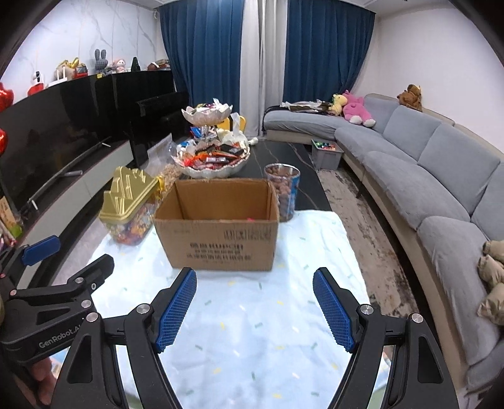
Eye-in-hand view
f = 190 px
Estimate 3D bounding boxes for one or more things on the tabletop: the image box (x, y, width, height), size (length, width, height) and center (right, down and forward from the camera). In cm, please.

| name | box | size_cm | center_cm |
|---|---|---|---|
| brown cardboard box | [154, 178, 125, 93] | [24.6, 15.6, 14.8] | [-7.2, 4.7, 42.3] |

